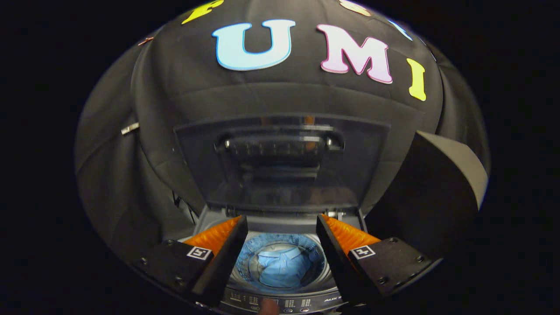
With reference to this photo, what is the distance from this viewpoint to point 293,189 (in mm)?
261

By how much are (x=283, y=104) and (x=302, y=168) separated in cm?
37.0

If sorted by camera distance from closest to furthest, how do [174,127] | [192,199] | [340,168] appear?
1. [340,168]
2. [174,127]
3. [192,199]

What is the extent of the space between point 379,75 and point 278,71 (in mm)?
435

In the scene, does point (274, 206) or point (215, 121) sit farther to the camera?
point (274, 206)

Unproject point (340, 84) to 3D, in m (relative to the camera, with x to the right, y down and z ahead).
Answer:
(0.222, -0.353, 0.442)

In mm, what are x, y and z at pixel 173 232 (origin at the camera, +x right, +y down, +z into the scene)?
(-857, 615, 740)

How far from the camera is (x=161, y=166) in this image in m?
0.573

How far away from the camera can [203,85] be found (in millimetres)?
411

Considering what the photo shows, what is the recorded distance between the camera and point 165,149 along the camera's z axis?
557mm

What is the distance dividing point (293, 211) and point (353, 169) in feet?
0.528

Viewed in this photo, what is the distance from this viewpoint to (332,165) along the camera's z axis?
22.7 centimetres

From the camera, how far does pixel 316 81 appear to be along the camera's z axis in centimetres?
44.1

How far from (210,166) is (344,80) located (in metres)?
0.564

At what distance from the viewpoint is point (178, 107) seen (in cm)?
44.7

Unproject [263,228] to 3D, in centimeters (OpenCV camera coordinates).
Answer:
(-4.4, 16.3, 28.4)

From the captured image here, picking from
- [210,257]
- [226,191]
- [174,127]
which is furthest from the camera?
[174,127]

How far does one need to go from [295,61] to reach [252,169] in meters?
0.471

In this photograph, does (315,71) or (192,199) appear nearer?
(315,71)

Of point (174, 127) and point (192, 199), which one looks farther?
point (192, 199)

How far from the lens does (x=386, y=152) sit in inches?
24.16

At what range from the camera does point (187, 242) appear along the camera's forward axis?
7.8cm

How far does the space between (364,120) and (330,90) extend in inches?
14.88
